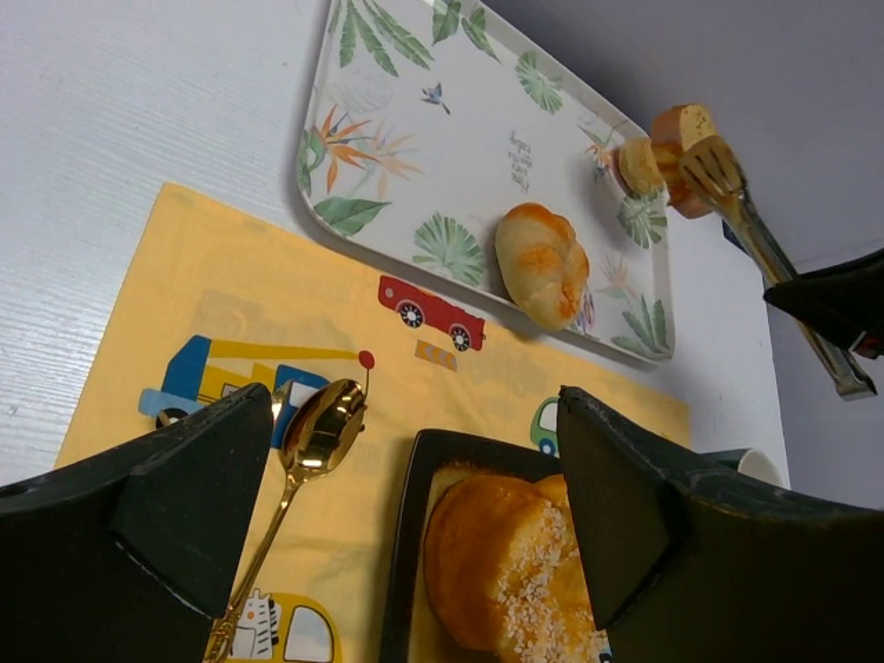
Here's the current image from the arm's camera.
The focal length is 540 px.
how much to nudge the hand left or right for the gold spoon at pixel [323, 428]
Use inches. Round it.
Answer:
2 inches left
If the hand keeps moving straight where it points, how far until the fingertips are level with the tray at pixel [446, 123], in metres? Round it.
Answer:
0.36 metres
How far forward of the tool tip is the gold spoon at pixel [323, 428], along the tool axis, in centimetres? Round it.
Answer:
7 centimetres
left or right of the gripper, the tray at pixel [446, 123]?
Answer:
Right
